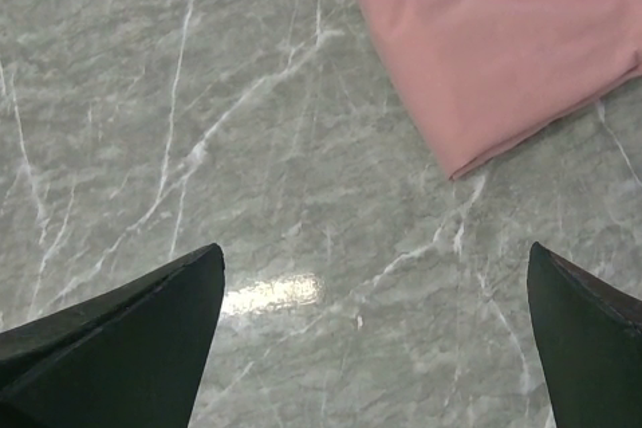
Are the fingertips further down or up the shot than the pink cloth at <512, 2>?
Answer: down
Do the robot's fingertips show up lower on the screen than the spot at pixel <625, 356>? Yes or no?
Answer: no
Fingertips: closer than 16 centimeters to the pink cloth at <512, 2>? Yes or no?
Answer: no
